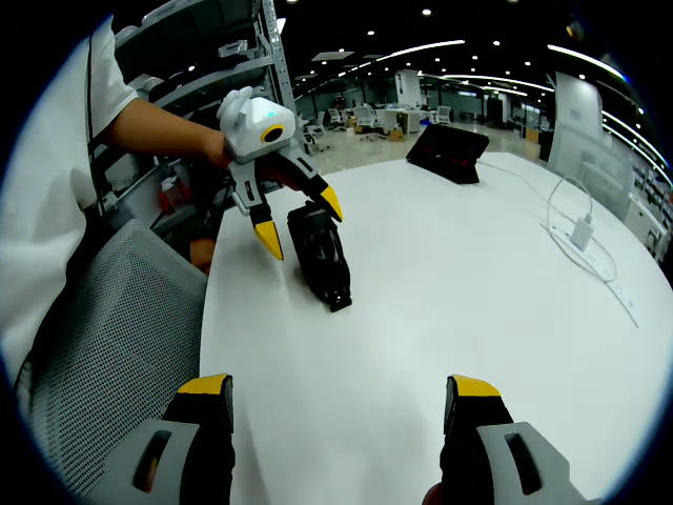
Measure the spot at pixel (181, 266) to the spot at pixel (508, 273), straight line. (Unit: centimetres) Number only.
46.1
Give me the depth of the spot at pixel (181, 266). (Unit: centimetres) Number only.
28.5
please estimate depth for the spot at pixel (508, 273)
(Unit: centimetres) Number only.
21.8
